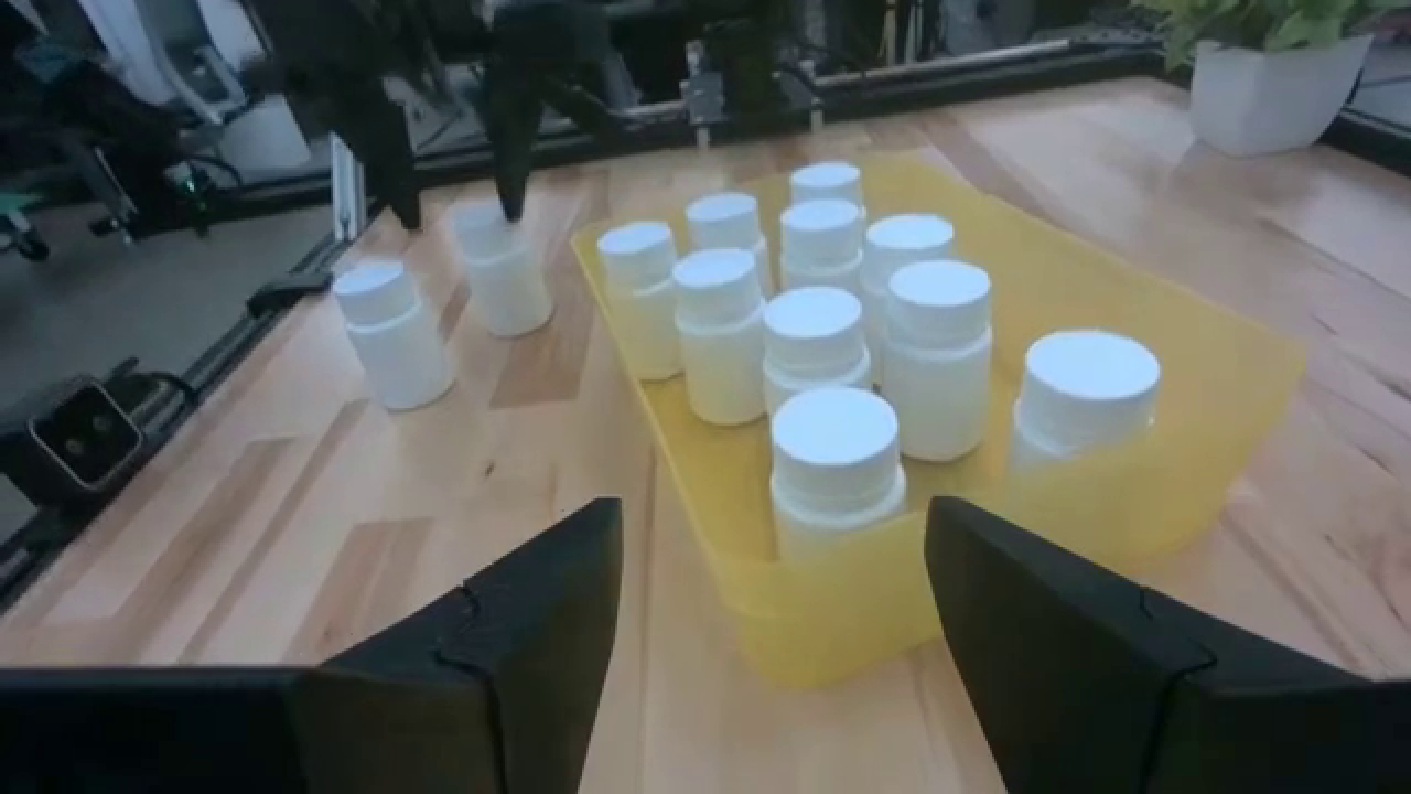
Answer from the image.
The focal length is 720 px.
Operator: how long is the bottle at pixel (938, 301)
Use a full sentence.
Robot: The object referred to as the bottle at pixel (938, 301) is roughly 7.6 cm long.
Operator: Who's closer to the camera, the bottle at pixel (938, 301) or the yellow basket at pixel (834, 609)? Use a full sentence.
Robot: In the depth comparison of the bottle at pixel (938, 301) and the yellow basket at pixel (834, 609), the closer one is the yellow basket.
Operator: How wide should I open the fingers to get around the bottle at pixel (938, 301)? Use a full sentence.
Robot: The estimated width of the bottle at pixel (938, 301) is 3.7 cm.
